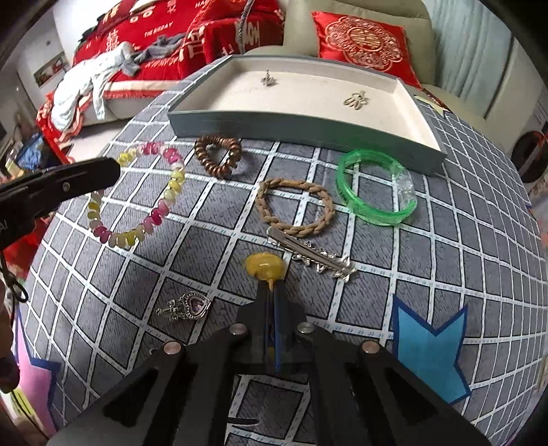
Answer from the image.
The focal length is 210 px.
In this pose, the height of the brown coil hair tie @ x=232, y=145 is 1 inch.
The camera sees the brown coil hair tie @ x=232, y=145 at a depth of 6 inches.
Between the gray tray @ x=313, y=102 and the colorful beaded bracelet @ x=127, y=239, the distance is 10 inches.
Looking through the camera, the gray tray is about 9 inches away.
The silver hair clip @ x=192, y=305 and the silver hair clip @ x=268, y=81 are 12 inches apart.
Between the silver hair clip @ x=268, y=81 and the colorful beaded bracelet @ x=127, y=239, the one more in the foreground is the colorful beaded bracelet.
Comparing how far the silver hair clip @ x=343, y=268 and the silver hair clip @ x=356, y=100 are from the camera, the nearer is the silver hair clip @ x=343, y=268.
